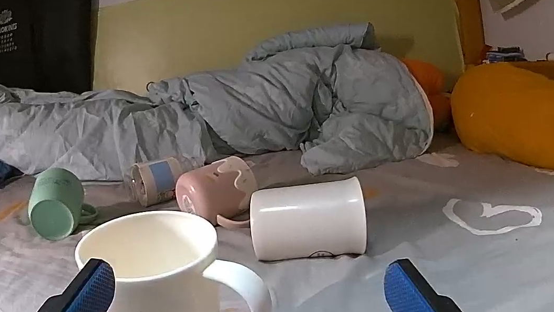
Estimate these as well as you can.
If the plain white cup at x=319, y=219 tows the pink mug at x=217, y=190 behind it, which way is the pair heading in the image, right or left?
right

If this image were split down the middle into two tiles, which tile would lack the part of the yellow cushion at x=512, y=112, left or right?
left

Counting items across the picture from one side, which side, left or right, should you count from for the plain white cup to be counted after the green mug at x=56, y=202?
left

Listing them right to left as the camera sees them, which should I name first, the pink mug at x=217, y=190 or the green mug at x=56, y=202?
the pink mug

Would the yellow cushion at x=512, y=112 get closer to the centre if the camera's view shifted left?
no

